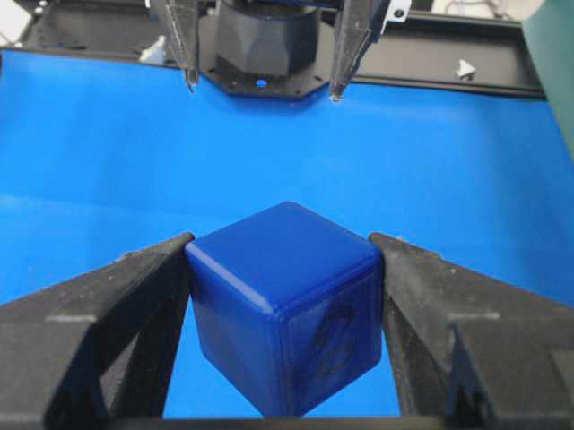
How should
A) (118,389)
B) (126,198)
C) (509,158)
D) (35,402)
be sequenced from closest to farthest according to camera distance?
1. (35,402)
2. (118,389)
3. (126,198)
4. (509,158)

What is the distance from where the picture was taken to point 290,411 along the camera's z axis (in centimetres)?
13.8

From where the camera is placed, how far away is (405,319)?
0.437 ft

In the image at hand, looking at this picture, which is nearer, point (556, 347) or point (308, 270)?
point (556, 347)

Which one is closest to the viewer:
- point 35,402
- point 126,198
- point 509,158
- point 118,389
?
point 35,402

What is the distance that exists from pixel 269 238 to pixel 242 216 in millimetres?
430

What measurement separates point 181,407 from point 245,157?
11.24 inches

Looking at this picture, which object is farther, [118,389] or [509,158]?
[509,158]

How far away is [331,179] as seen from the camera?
618mm

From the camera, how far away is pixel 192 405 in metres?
0.441

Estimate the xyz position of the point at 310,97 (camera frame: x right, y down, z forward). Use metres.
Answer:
(0.033, -0.152, 0.706)

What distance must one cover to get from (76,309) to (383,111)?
0.637 m

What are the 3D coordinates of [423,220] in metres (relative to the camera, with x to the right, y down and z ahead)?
(0.142, -0.002, 0.591)

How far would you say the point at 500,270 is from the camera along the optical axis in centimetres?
55.8

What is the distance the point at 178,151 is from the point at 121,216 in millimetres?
106

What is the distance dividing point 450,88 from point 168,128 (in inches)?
14.05

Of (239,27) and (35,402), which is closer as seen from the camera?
(35,402)

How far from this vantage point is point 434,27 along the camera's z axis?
32.80 inches

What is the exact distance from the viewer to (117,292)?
0.108 metres

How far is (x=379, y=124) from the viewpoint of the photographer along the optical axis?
0.682m

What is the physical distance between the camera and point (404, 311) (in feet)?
0.419

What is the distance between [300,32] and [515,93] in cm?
29.0

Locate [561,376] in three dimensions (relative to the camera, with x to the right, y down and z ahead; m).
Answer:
(0.037, 0.021, 0.077)
